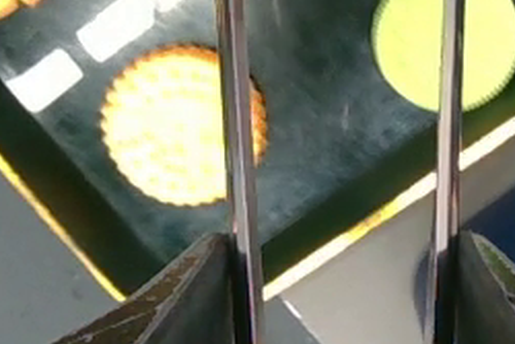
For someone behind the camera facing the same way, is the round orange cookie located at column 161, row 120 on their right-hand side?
no
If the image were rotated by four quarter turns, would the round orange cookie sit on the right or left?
left
